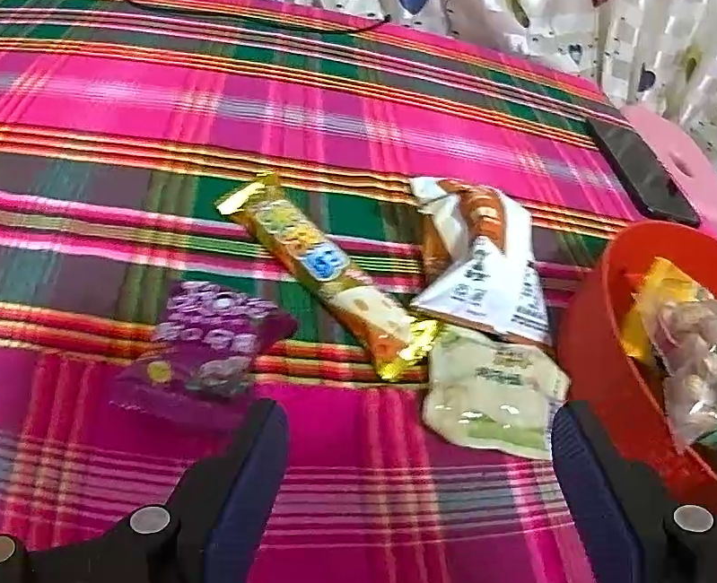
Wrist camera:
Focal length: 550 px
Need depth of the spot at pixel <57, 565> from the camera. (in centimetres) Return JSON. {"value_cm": 7.1}
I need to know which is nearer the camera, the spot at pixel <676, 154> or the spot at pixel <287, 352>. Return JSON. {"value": "spot at pixel <287, 352>"}
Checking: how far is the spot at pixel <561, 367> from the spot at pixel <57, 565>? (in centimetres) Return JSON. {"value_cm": 24.7}
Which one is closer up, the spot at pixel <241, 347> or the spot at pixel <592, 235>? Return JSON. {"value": "spot at pixel <241, 347>"}
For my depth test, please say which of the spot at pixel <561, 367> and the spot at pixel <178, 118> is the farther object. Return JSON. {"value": "spot at pixel <178, 118>"}
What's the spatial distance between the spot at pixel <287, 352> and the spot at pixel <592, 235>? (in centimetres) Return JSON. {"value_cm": 25.6}
